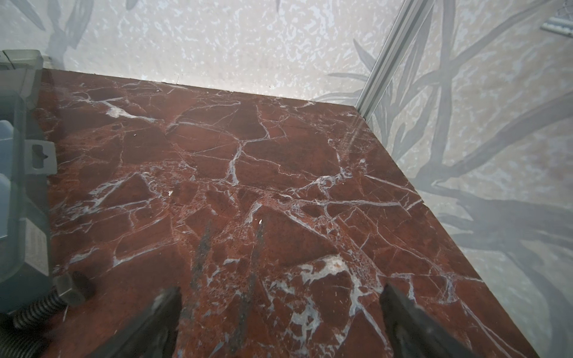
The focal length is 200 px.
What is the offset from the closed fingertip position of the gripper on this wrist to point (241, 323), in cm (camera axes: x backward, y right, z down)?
(-6.4, -2.8, 5.5)

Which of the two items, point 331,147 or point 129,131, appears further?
point 331,147

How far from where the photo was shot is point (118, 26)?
0.33 m

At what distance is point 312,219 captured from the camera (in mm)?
237

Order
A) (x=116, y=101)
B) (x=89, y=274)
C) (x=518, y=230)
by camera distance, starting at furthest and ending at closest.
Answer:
(x=116, y=101)
(x=518, y=230)
(x=89, y=274)

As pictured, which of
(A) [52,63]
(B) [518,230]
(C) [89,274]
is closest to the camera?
(C) [89,274]

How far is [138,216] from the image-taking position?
0.20 meters

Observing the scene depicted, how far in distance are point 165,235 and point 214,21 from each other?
344mm

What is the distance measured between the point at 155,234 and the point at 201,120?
0.600ft

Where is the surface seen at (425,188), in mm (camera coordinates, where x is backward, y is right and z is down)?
(-356, 259, 14)

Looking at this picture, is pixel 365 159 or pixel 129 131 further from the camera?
pixel 365 159

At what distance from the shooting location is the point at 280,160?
0.29m

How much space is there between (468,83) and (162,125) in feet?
1.47

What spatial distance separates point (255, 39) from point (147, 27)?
0.18m

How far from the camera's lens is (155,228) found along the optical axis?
7.58 inches

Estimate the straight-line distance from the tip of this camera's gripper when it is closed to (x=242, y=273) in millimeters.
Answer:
98

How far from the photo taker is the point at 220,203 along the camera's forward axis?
0.23 metres

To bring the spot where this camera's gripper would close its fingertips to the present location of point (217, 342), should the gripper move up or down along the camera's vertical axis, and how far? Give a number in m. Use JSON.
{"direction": "down", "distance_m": 0.061}

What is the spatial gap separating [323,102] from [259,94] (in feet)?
0.51

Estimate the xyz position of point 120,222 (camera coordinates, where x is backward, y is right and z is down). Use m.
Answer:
(-0.190, -0.149, 0.037)

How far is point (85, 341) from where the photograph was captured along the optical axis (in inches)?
5.30

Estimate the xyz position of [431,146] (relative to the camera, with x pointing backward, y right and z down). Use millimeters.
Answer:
(-347, 263, -53)

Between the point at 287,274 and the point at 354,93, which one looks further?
the point at 354,93

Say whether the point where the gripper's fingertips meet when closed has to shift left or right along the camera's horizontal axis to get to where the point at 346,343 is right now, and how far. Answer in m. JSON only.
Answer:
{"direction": "right", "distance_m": 0.056}

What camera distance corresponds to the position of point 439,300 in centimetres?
20.3

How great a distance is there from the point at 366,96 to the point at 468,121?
211 mm

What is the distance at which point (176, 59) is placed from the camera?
14.76 inches
